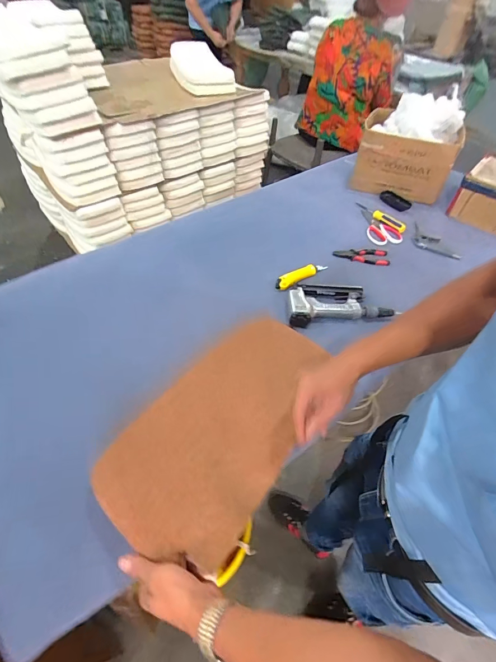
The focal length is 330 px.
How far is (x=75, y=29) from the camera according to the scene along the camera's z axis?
132.2cm

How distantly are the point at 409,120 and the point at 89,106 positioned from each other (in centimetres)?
111.5

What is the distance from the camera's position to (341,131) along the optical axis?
6.392ft

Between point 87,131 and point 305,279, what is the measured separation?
1.053 meters

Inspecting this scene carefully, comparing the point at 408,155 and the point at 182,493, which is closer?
the point at 182,493

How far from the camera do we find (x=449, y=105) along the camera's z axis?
1.013 meters

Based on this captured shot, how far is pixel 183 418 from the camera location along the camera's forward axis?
1.763ft

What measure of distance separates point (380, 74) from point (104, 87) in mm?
1431

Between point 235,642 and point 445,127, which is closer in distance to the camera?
point 235,642

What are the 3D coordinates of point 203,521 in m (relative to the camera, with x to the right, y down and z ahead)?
(-0.060, 0.257, 0.440)

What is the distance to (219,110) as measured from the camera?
1.530 metres

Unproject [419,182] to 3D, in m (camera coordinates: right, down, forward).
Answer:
(0.563, -0.487, 1.072)

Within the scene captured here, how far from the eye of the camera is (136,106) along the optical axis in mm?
1577

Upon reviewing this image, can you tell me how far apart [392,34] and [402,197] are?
4.489ft

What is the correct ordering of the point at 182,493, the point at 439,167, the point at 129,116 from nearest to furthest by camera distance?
the point at 182,493, the point at 439,167, the point at 129,116

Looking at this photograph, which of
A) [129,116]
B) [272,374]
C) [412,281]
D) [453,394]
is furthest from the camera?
[129,116]

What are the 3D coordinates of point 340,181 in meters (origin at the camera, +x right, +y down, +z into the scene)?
(0.343, -0.554, 1.205)

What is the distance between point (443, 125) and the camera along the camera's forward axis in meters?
1.040

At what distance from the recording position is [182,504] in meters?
0.449

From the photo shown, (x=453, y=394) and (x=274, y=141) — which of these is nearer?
(x=453, y=394)

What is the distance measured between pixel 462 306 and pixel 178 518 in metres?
0.470

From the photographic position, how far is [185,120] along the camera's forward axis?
4.776 feet

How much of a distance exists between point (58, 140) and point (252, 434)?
1340mm
